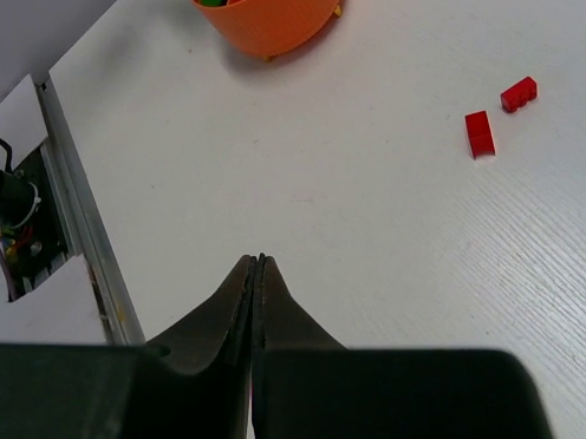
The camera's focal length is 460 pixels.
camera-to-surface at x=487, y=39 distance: 0.394 m
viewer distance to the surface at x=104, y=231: 0.538 m
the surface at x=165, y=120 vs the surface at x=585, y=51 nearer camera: The surface at x=585, y=51
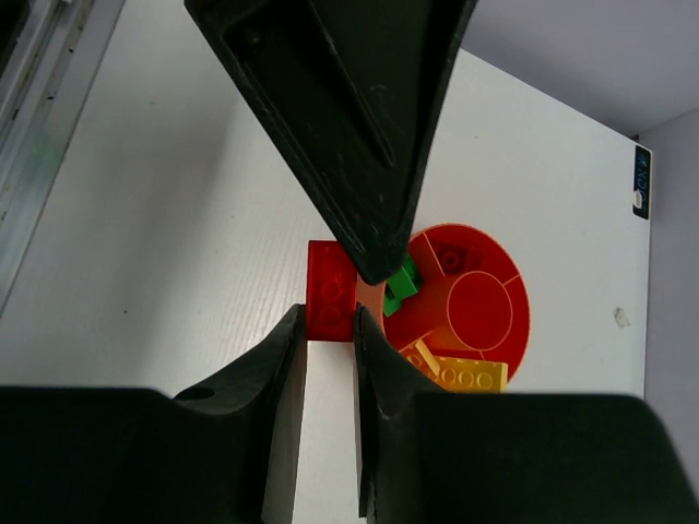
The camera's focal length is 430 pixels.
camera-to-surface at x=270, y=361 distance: 0.093 m
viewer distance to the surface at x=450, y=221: 0.476 m
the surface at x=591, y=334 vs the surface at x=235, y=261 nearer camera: The surface at x=235, y=261
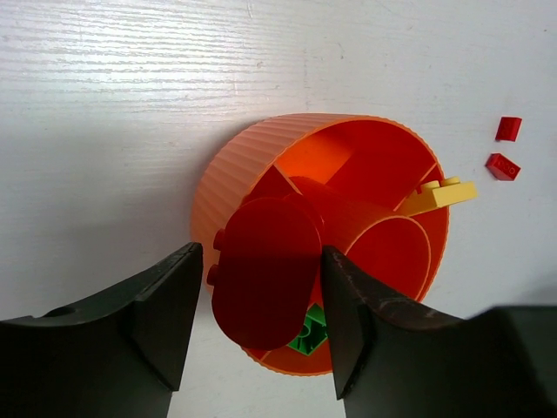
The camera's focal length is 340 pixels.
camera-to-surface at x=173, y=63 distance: 0.207 m
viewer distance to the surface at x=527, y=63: 0.351 m
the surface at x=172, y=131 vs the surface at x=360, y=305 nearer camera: The surface at x=360, y=305
